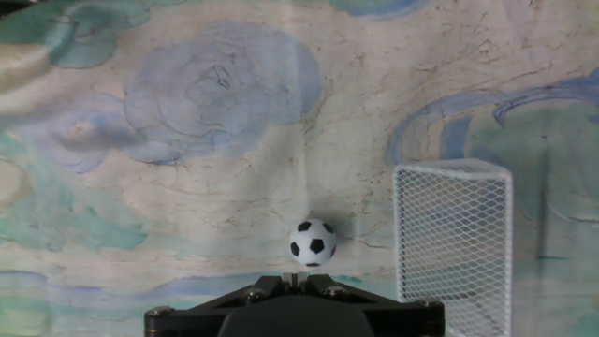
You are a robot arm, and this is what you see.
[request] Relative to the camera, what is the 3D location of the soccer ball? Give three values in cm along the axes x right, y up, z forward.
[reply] (0.7, -5.3, 29.6)
